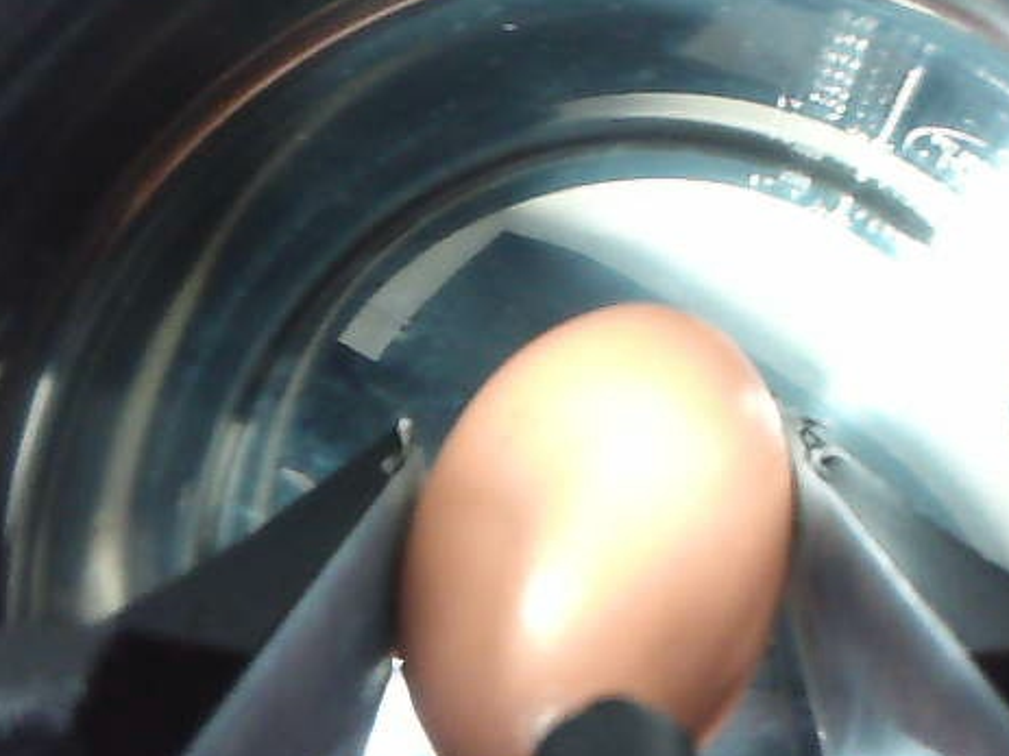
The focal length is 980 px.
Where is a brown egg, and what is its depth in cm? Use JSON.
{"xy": [600, 534], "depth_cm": 9.7}
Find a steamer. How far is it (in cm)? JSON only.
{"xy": [539, 68], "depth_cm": 15.6}
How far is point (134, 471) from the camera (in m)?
0.150
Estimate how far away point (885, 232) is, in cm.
17.1
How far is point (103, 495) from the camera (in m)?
0.147
